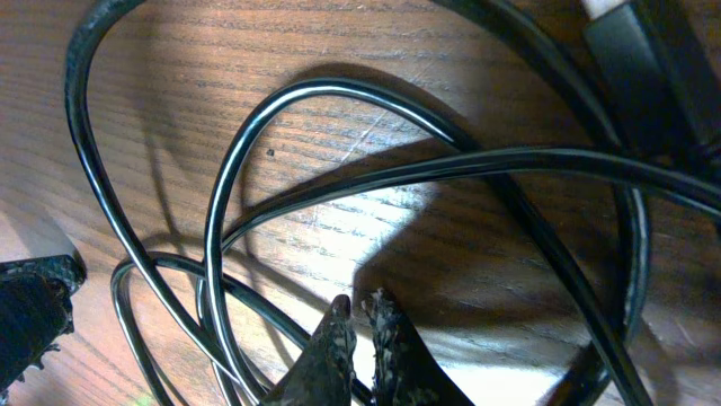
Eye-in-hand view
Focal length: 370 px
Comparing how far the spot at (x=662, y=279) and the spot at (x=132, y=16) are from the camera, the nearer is the spot at (x=662, y=279).
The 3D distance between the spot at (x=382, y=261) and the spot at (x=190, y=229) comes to 6.7 cm.
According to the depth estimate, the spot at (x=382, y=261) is 9.1 cm from the camera.
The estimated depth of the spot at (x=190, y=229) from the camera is 11.9 cm.
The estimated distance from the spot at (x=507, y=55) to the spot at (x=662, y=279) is 5.0 cm.
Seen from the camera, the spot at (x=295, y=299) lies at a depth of 10.8 cm.
